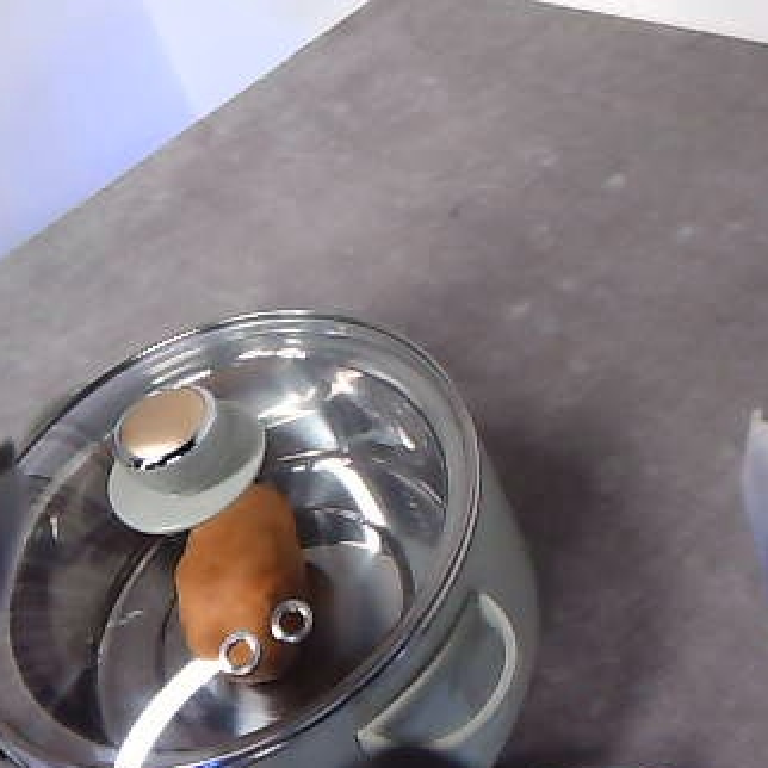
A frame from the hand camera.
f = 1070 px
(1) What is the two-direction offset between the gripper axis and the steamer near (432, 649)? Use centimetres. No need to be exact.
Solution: You'd move 2 centimetres right and 22 centimetres down.
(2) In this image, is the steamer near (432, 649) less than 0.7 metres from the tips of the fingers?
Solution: yes
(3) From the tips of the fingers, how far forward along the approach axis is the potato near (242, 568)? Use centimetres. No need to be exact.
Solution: It's 29 centimetres.
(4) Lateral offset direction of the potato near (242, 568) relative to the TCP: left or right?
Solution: Left, I think.
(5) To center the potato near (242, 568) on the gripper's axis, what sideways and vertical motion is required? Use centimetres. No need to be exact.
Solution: You'd move 7 centimetres left and 23 centimetres down.
